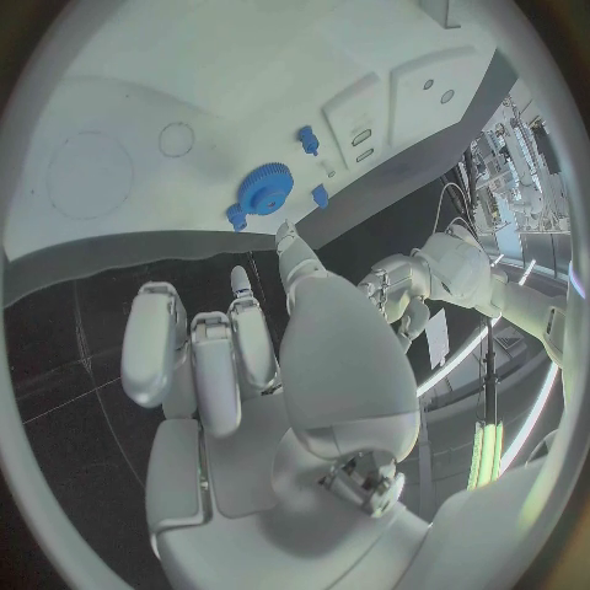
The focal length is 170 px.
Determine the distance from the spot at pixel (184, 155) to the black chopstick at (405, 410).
I'd need a view that shows the black chopstick, and this one doesn't.

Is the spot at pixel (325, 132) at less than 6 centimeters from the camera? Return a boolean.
false

